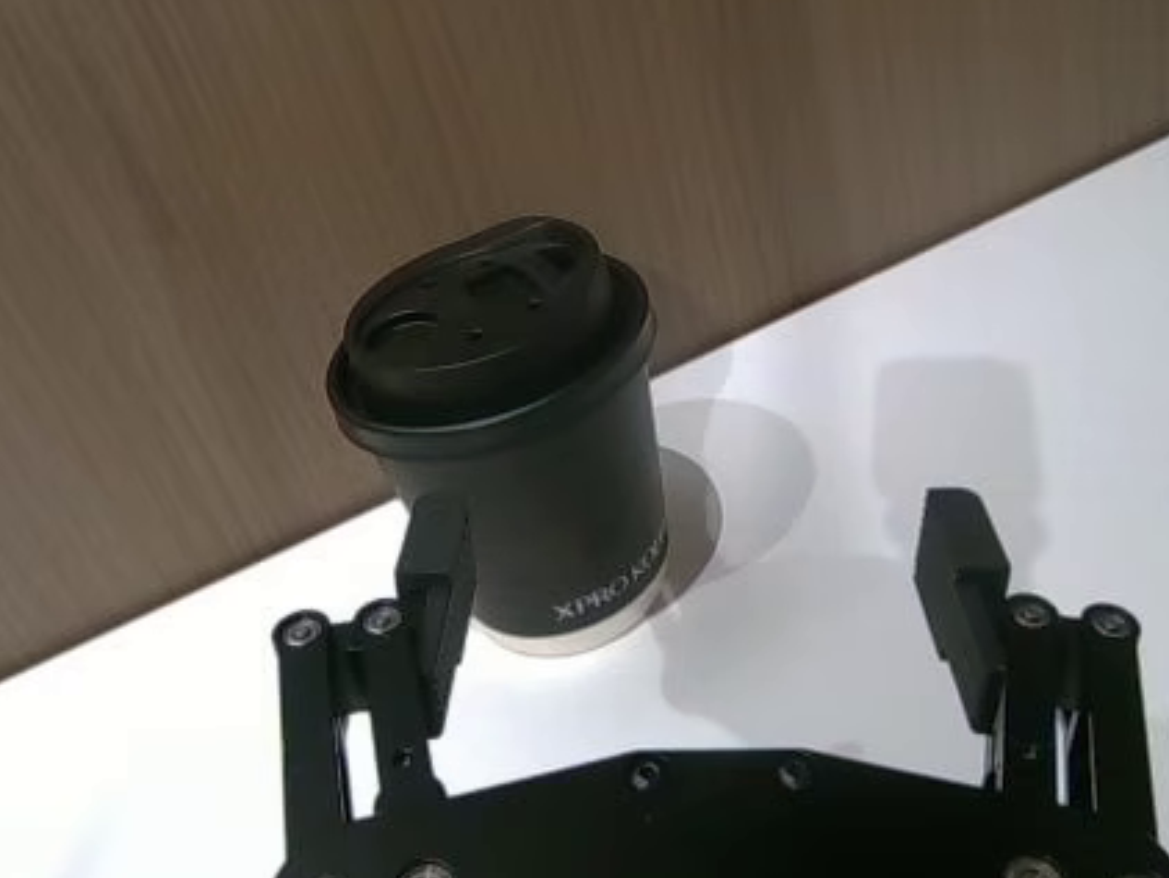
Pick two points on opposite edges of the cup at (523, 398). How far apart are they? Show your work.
Real span ≈ 11.5 cm
Opposite edges: (422, 257), (656, 583)
Span in pixels = √((656 - 422)² + (583 - 257)²) = 401 px
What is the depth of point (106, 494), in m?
0.354
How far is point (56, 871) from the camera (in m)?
0.289
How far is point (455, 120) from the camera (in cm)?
36.0
